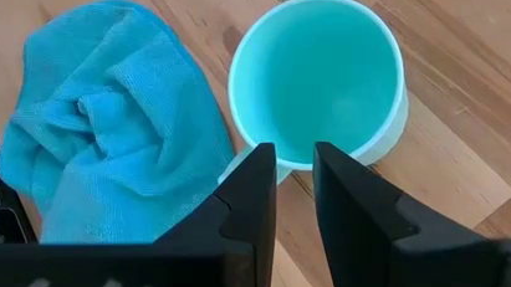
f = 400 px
Check: the light turquoise mug lies to the left of the end effector? Write 1 for yes and 0 for no.
0
Going 11 centimeters along the direction the fingers point: short of the light turquoise mug still? Write 1 for yes and 0 for no.
1
